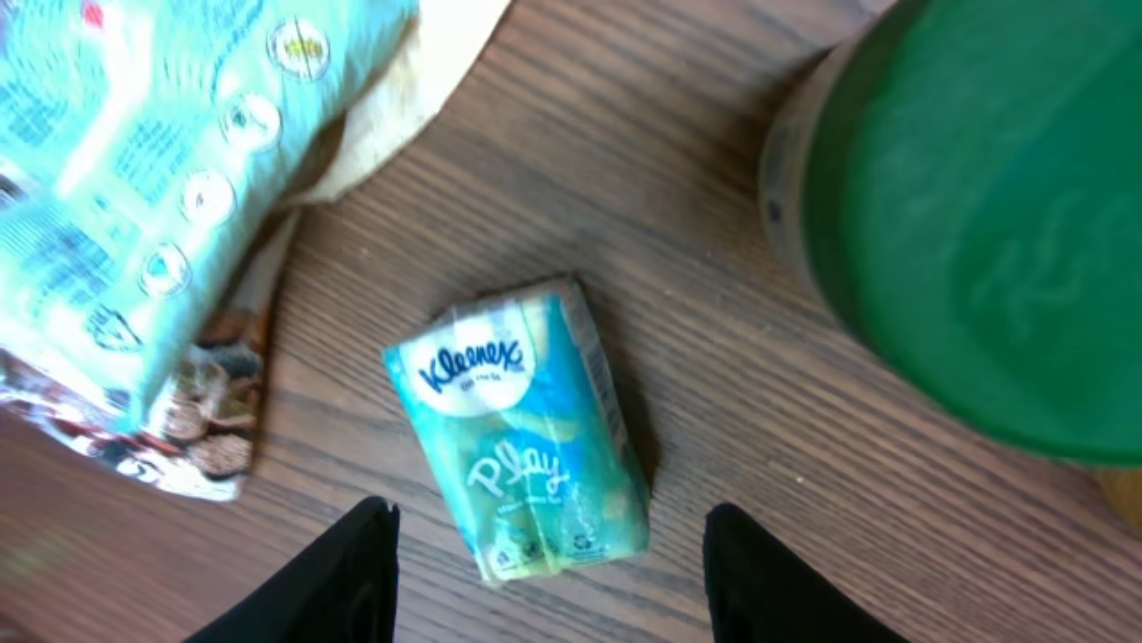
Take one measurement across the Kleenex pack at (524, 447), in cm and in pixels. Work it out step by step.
Physical size ~ 7.6 cm
Edges: (476, 303), (565, 569)
Size in the image = sqrt((565 - 476)**2 + (569 - 303)**2) = 280 px
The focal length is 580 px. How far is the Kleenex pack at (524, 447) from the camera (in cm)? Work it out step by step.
Distance = focal length * physical size / size in the image = 580 * 7.6 / 280 = 15.7 cm
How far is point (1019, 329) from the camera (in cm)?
6.4
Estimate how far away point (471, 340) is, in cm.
14.6
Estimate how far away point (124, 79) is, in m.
0.130
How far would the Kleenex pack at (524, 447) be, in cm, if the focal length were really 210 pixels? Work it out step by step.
Distance = focal length * physical size / size in the image = 210 * 7.6 / 280 = 5.7 cm
